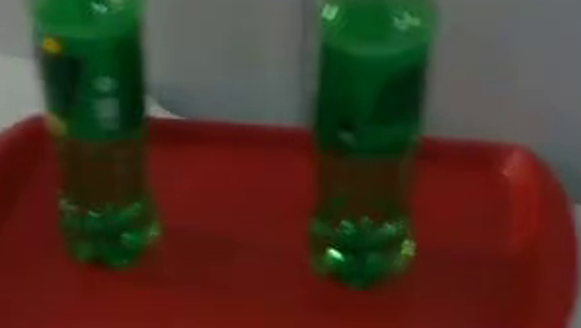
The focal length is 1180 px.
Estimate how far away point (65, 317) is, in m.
0.683
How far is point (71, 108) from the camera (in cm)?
64.0
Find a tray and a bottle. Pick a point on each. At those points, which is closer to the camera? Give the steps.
Tray: at (227, 313), depth ≈ 68.4 cm
Bottle: at (377, 16), depth ≈ 59.5 cm
Depths: 59.5 < 68.4
Closer to the camera: bottle
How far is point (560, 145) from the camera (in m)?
0.777
